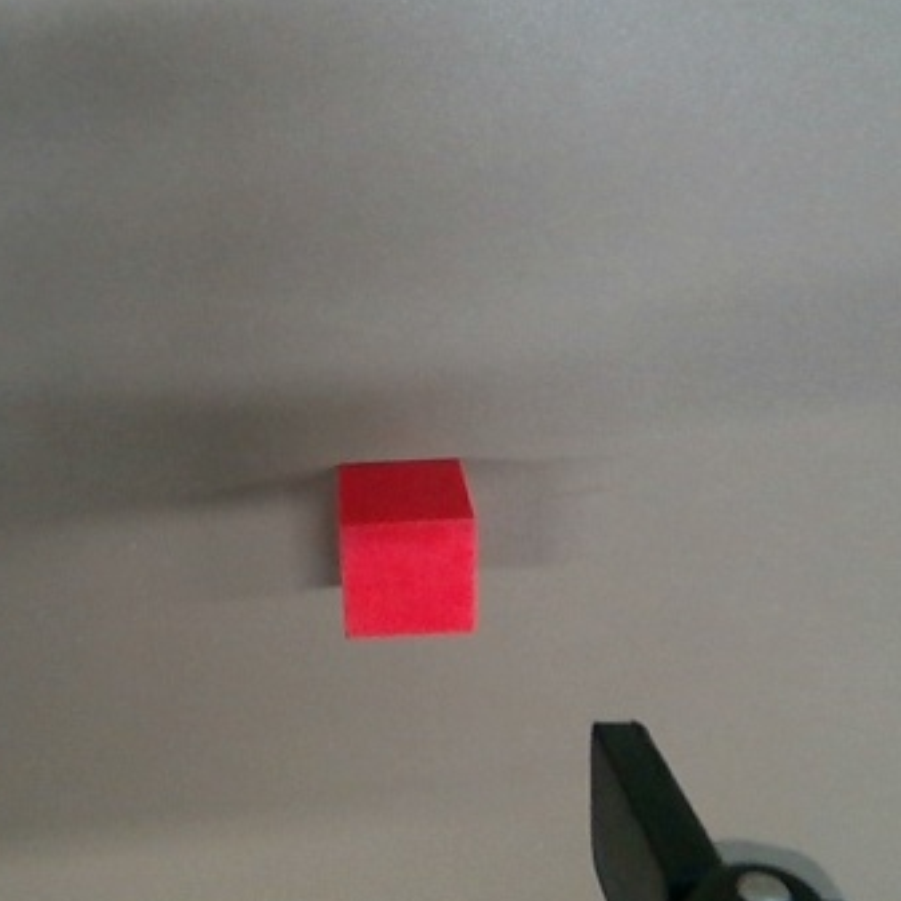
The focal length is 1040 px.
Question: how to center the jaws on the red cube @ <410, 544>? left or right, up or down, how much
Use a full sentence.
Answer: To center the red cube @ <410, 544> on the tool axis, the gripper moves 0.026 m to the right and 0.003 m up.

Question: Advance the TCP 0.07 m along its approach direction: would it remain short of the red cube @ <410, 544>? Answer yes or no.
Answer: yes

